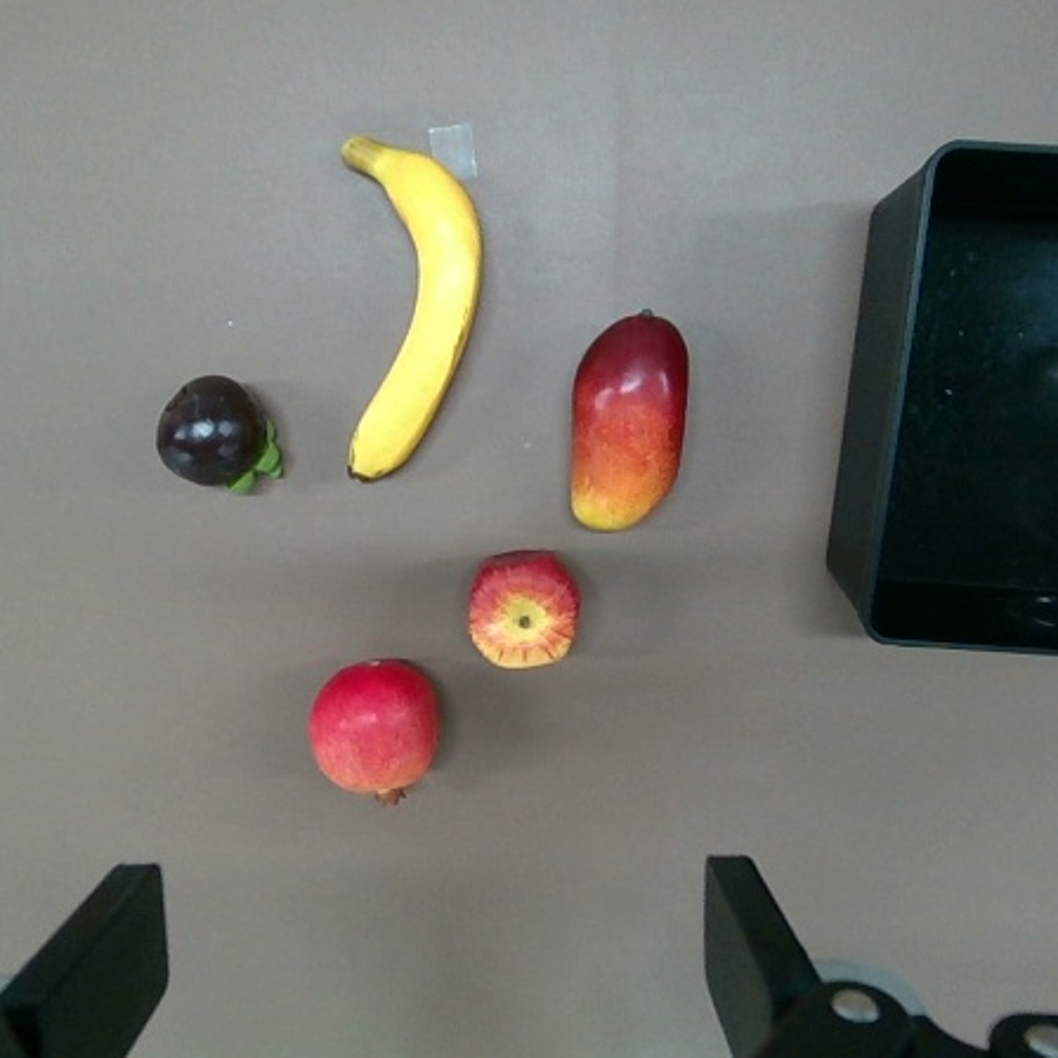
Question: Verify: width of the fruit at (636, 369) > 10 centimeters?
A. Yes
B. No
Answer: B. No

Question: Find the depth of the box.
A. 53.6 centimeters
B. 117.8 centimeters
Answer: A. 53.6 centimeters

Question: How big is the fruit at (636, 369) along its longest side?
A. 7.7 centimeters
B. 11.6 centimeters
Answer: B. 11.6 centimeters

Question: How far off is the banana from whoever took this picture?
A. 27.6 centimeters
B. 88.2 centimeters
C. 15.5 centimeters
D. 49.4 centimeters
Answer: D. 49.4 centimeters

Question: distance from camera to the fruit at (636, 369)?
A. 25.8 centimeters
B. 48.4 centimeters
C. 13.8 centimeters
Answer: B. 48.4 centimeters

